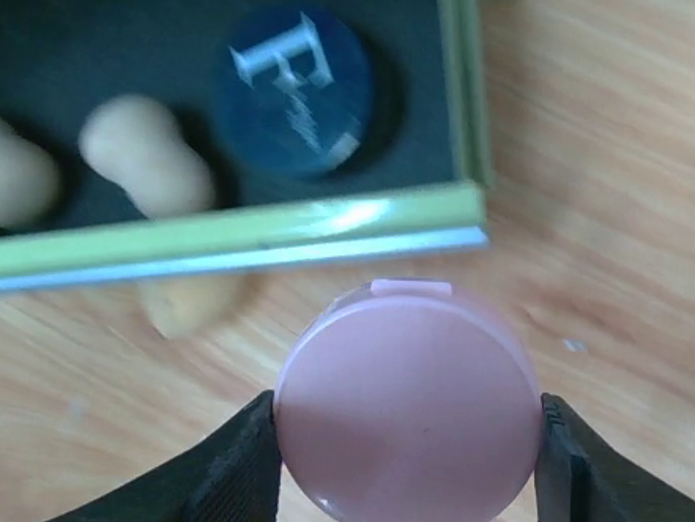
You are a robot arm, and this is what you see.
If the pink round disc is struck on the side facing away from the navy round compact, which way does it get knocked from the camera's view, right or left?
left
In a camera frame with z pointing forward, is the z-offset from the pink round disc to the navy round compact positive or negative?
positive
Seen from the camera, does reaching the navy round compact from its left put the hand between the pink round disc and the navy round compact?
no
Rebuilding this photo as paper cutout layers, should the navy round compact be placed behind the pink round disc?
yes
